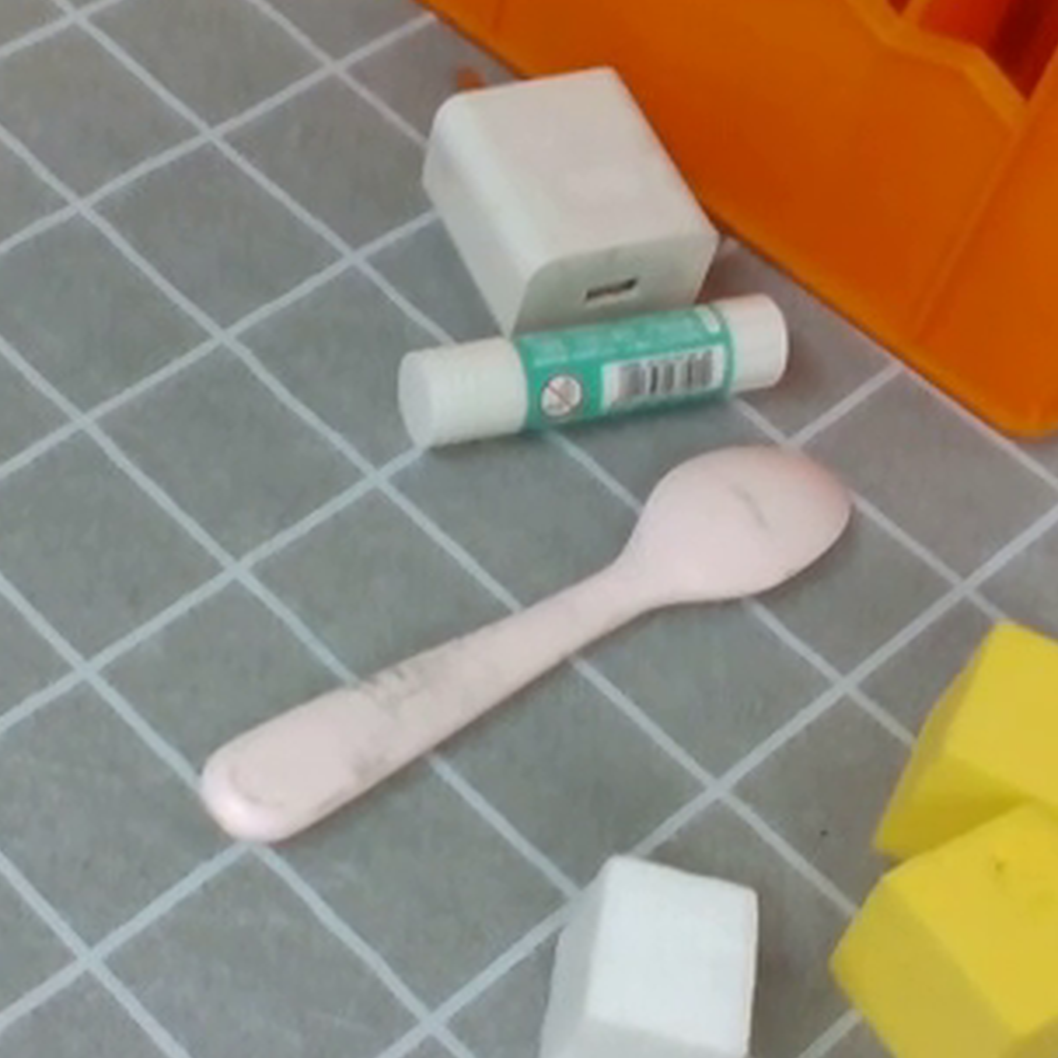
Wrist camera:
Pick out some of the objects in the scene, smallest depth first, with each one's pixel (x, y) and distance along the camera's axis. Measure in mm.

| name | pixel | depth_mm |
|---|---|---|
| pink spoon | [735, 522] | 440 |
| green glue stick | [717, 350] | 456 |
| white power adapter | [560, 204] | 457 |

